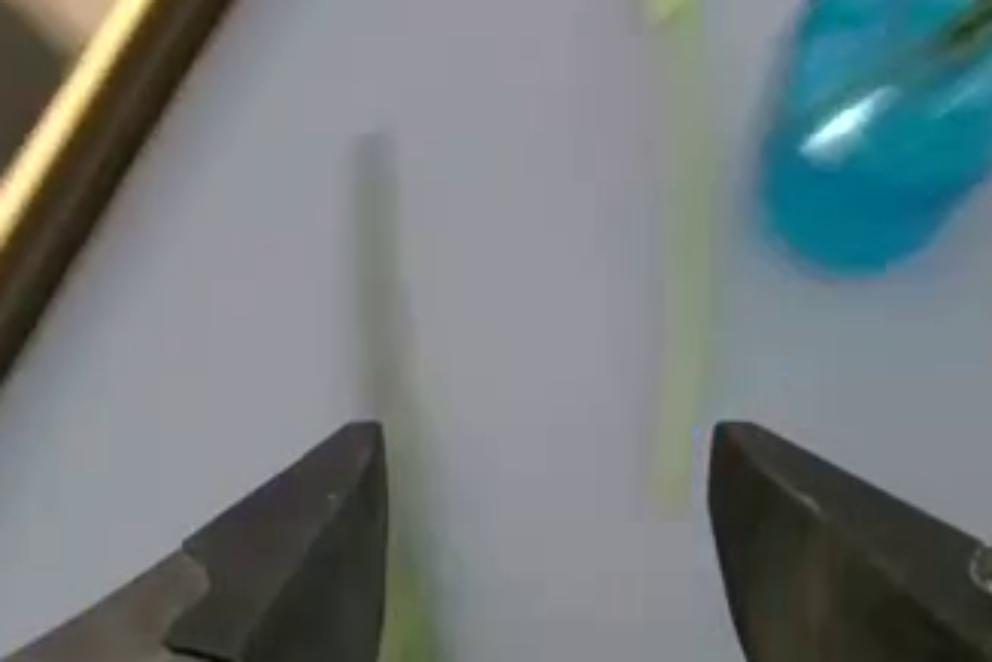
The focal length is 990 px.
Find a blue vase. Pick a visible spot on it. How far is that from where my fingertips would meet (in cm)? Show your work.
Where the fingertips would meet: pixel (550, 472), depth ≈ 11.0 cm
Blue vase: pixel (899, 107), depth ≈ 23.1 cm
Forward = object depth - fingertip depth = 23.1 - 11.0 = 12.1 cm
Right of the fingertips ≈ 9.4 cm
Down from the fingertips ≈ -6.4 cm
Straight-line distance = √(forward² + right² + down²) = √(12.1² + 9.4² + (-6.4)²) = 16.6 cm
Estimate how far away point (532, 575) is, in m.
0.31
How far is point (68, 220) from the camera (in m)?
0.35
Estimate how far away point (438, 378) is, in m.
0.33
